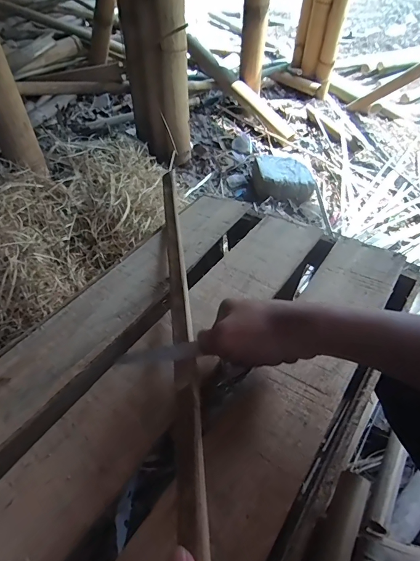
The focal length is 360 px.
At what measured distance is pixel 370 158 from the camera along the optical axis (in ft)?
4.979

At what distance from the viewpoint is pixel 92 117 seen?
159.7cm

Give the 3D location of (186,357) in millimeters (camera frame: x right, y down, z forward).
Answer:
(-23, 77, 354)

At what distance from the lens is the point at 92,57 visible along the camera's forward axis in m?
1.619

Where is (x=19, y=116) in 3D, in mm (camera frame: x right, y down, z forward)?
(-512, -439, 957)

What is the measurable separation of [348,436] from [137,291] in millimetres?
291

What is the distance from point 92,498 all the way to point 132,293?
23.3 cm

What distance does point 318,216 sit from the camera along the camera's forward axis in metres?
1.221

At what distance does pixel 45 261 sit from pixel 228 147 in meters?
0.942

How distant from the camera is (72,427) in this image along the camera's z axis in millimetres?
341

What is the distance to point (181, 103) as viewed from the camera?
4.010 feet

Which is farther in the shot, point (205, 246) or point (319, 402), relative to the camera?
point (205, 246)

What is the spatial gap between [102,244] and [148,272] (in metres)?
0.505

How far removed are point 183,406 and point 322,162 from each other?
1376 millimetres

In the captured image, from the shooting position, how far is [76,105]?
5.336 feet

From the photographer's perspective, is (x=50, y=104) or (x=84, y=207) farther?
(x=50, y=104)

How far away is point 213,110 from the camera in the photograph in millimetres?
1678

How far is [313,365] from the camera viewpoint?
37.8 centimetres

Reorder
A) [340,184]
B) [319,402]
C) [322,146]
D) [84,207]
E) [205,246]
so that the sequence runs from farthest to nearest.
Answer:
1. [322,146]
2. [340,184]
3. [84,207]
4. [205,246]
5. [319,402]

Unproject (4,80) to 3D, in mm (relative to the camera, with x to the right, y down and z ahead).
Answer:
(-518, -502, 895)

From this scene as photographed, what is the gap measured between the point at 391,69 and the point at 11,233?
7.426 feet

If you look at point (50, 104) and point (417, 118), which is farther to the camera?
point (417, 118)

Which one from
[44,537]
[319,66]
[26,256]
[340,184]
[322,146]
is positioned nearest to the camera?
[44,537]
